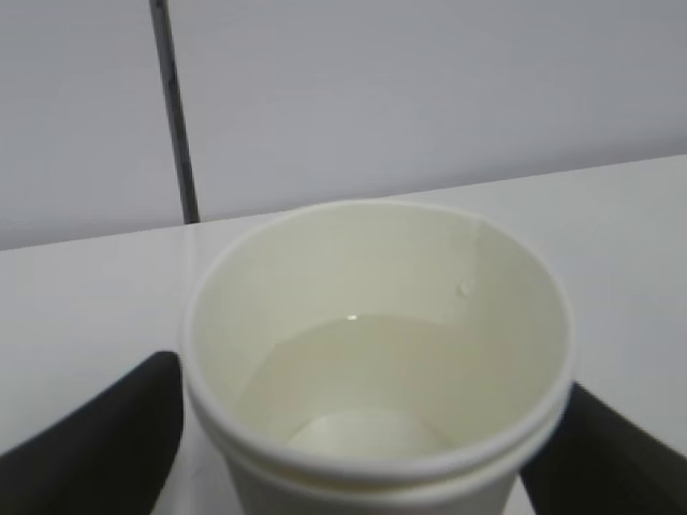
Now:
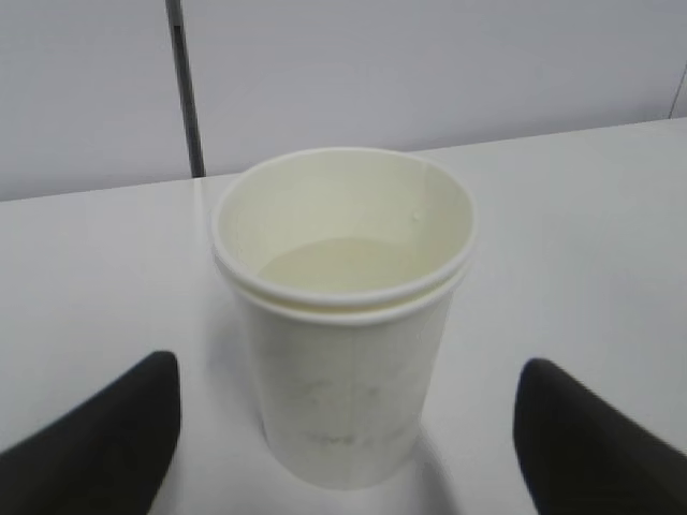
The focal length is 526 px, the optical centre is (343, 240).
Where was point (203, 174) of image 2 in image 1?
[196, 217]
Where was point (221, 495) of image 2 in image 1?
out of view
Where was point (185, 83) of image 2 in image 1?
[176, 116]
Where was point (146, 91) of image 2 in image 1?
[131, 127]
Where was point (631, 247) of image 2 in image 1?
out of view
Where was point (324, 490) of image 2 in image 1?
out of view
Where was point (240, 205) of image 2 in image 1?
[227, 284]
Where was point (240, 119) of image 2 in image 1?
[239, 156]
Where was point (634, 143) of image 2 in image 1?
[680, 178]
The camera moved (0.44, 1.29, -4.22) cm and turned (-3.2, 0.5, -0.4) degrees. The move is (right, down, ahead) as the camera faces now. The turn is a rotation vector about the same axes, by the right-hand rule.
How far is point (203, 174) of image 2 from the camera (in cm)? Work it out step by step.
In image 1: (196, 217)
Lens distortion: small
Without the rotation = (196, 217) rotated by (3.2, -0.5, 0.4) degrees = (191, 186)
Disparity in x = 191 − 203 = -12 px
Pixels from centre = 191 − 343 = -152 px
Depth = (focal length × move right − pixels from centre × move ahead) ÷ disparity = (526 × 0.44 − (-152) × (-4.22)) ÷ (-12) = (231.44 − 641.44) ÷ (-12) = -410 ÷ (-12) = 34.2 cm
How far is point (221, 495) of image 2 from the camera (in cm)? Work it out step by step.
In image 1: out of view, so can't triangulate
Estimated depth ≈ 16.1 cm
